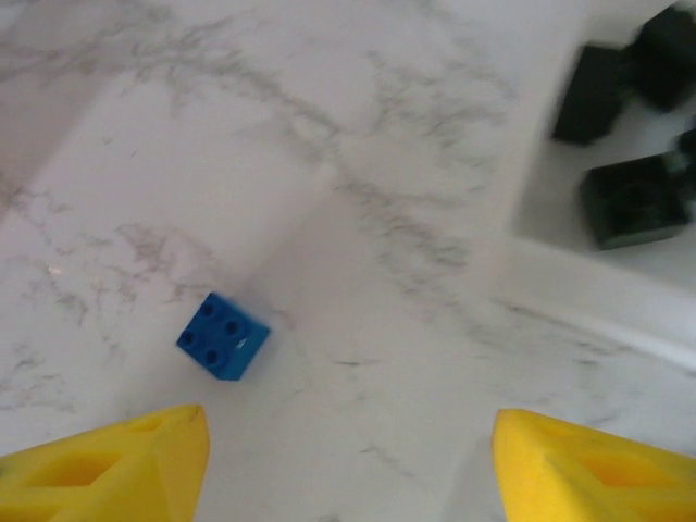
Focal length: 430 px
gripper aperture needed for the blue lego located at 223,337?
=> 3.5cm
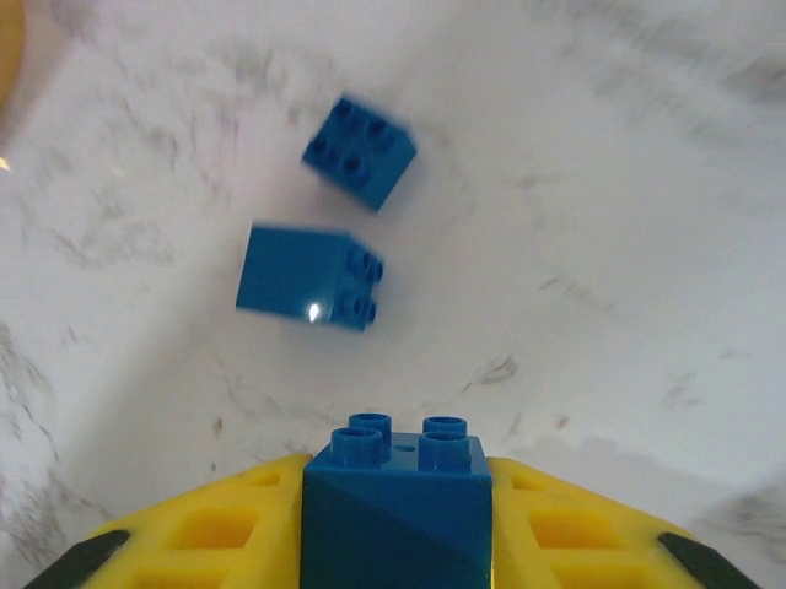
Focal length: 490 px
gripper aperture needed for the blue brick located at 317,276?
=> 3.0cm
